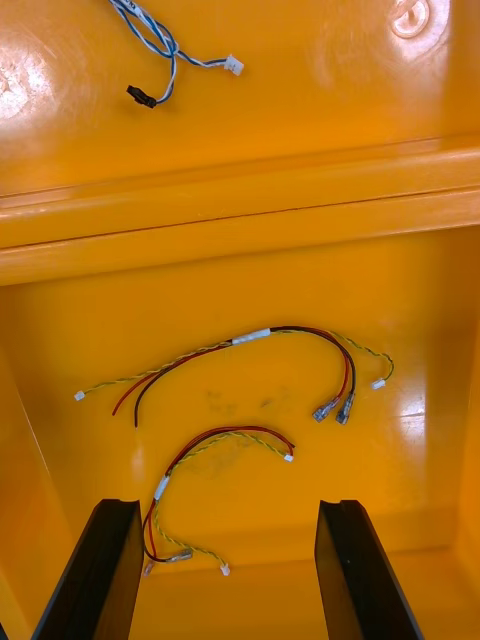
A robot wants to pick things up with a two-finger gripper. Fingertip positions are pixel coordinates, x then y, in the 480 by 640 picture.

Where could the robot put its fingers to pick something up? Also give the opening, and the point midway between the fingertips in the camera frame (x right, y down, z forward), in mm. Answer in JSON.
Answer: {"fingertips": [[133, 127], [159, 74]], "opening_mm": 27, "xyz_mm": [-42, -108, 194]}

